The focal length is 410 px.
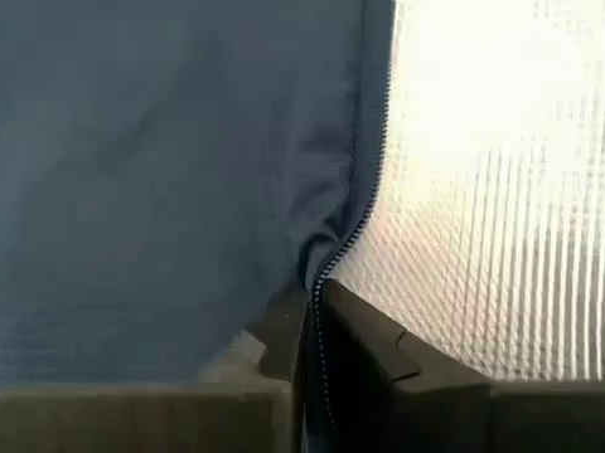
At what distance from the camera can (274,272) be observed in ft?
0.396

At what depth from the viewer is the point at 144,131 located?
0.141 metres

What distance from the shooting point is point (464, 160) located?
11.4 centimetres

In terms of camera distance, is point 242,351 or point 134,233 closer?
point 242,351

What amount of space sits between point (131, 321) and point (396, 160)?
0.317 feet

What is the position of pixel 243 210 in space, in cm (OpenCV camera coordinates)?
(-1.8, -0.5, 12.7)

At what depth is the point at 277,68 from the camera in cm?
13.1

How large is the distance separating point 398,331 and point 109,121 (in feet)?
0.409

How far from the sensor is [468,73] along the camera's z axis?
4.65 inches

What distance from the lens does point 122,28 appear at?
0.149 meters

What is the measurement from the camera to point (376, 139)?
0.119m

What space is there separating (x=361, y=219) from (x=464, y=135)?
0.036 metres

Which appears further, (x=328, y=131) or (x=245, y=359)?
(x=328, y=131)

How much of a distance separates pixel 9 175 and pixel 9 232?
0.072 feet

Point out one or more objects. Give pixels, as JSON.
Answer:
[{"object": "pale ribbed clear pouch", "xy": [532, 189]}]

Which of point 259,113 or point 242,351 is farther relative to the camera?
point 259,113

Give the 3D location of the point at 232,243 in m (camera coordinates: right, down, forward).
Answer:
(-0.022, 0.005, 0.126)

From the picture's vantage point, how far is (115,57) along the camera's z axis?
5.82 inches
